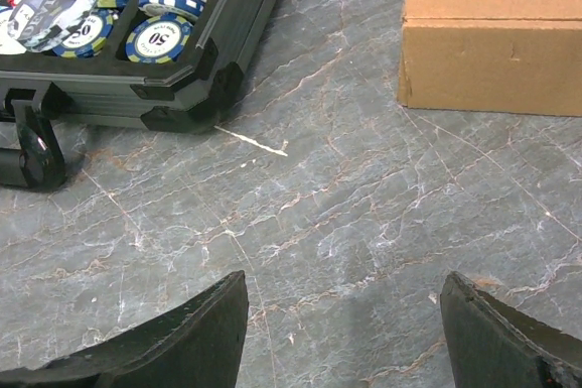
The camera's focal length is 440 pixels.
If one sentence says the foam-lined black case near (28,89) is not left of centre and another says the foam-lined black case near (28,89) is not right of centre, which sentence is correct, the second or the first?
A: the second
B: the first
A: the second

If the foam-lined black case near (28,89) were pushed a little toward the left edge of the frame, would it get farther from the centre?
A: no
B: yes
B: yes

